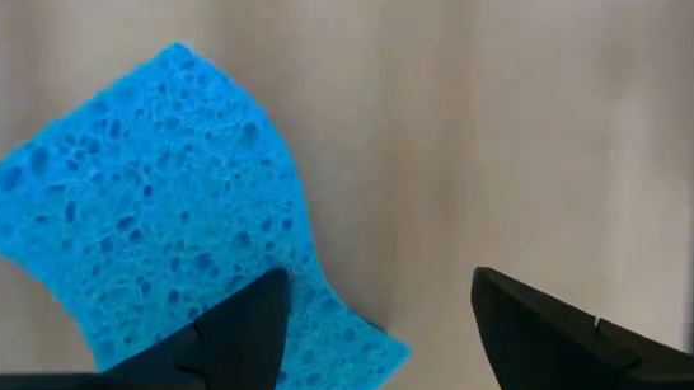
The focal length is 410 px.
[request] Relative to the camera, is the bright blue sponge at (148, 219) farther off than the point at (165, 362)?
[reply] Yes
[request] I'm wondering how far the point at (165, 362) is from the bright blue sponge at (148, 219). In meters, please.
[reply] Somewhere around 0.052 m.
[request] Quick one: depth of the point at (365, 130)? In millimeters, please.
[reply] Its depth is about 129 mm.
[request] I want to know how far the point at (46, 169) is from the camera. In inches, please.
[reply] Estimated at 3.7 in.
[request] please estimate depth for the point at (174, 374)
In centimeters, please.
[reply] Its depth is about 5.5 cm.
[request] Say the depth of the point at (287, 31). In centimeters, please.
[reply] Depth: 12.0 cm.
